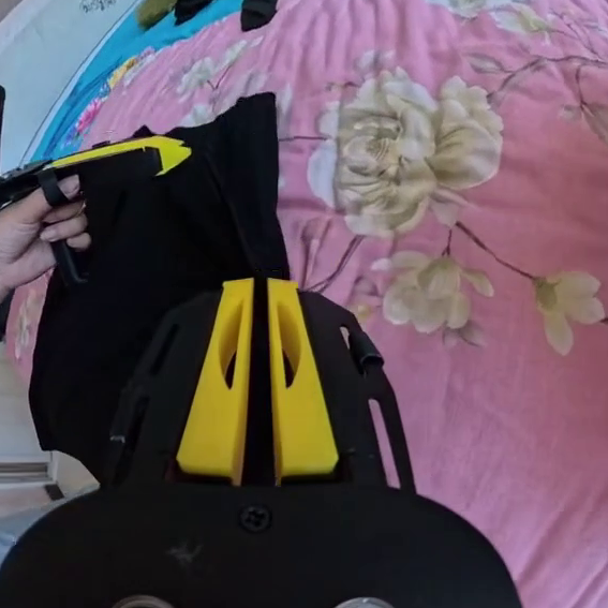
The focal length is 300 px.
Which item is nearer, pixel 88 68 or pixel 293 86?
pixel 293 86

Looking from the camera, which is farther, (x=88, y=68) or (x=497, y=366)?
(x=88, y=68)

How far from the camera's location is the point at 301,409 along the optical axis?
73 mm

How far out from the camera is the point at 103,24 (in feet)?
2.883

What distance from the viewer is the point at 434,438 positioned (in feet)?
0.649

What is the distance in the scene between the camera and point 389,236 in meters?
0.249

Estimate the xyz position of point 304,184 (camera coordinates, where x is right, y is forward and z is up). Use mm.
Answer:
(2, 300, 122)

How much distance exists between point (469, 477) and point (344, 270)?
18.7 cm

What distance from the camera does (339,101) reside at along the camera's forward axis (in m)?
0.305

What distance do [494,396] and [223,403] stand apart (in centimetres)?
19.7

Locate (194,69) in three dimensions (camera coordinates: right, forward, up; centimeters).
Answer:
(-19.8, 45.9, 46.2)

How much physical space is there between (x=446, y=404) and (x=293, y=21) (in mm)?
570

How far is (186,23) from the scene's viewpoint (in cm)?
58.8

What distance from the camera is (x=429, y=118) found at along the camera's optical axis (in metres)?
0.255

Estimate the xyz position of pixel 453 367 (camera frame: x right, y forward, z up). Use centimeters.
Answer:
(10.7, 20.5, -4.5)

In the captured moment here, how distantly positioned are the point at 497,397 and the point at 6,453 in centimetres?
224.7

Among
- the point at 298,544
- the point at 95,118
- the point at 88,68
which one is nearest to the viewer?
the point at 298,544

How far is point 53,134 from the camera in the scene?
850 mm

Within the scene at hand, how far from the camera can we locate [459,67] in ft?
0.816

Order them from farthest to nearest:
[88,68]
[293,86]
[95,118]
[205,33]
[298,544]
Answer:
[88,68] → [95,118] → [205,33] → [293,86] → [298,544]

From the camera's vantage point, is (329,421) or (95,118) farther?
(95,118)

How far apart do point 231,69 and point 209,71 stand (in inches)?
2.39

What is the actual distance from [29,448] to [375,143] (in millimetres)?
2249
